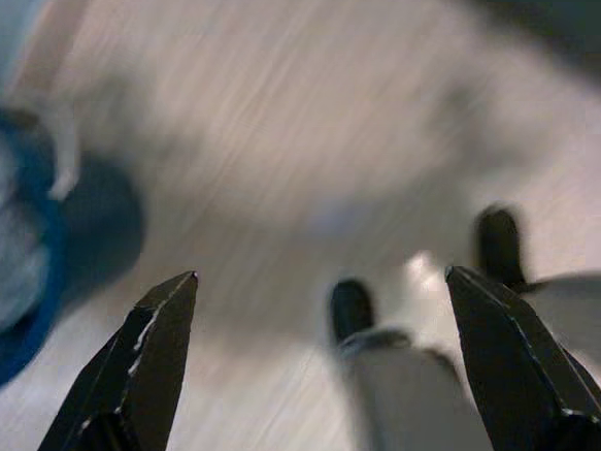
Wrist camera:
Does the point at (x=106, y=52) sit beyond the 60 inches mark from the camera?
No.
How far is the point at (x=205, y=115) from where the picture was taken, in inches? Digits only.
25.3
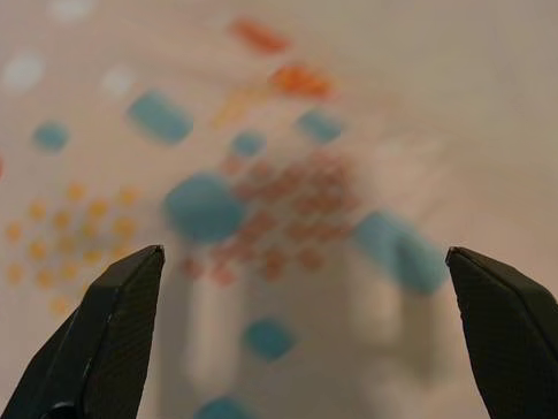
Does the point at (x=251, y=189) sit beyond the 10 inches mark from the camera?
No.
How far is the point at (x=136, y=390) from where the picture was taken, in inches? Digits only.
3.6
